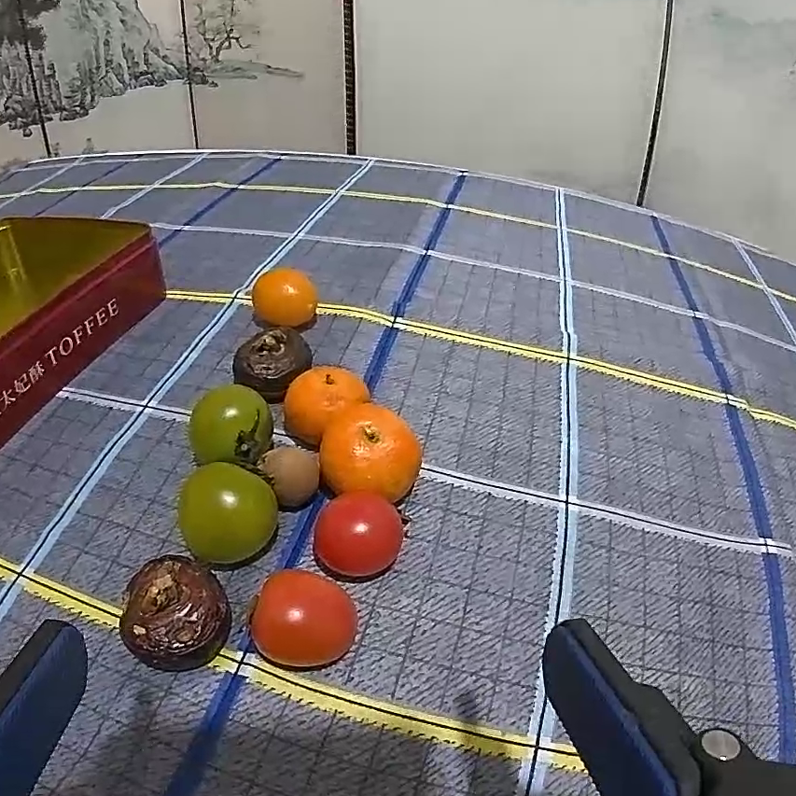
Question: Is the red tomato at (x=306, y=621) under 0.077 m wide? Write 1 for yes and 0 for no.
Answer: 1

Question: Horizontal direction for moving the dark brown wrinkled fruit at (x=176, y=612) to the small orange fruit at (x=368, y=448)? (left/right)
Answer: right

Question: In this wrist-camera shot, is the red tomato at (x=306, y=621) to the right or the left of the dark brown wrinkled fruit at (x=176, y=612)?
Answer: right

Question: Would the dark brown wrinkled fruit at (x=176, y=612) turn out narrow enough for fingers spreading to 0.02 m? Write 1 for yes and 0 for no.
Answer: 0

